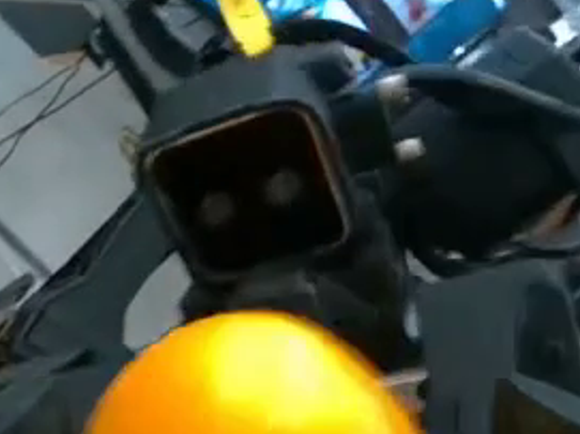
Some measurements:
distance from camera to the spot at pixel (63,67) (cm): 360.2
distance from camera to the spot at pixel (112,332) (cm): 46.6
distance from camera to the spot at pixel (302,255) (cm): 18.3
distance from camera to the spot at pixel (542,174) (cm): 22.9
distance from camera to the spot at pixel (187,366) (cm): 7.8
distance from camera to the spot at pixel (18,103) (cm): 290.5
